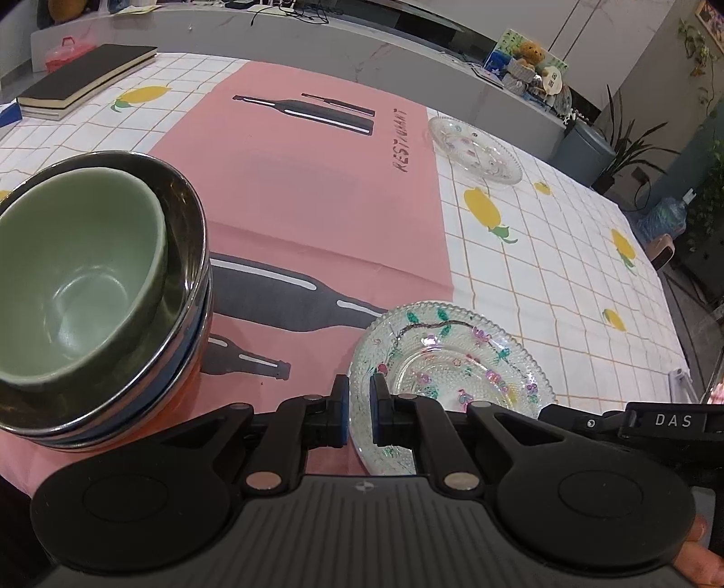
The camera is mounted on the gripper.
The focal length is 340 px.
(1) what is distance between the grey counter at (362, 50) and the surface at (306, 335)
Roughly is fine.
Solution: 56 inches.
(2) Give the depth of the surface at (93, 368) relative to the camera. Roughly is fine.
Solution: 3 inches.
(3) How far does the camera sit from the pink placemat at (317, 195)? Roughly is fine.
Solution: 11 inches.
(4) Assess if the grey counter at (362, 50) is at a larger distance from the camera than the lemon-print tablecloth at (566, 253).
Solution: Yes.
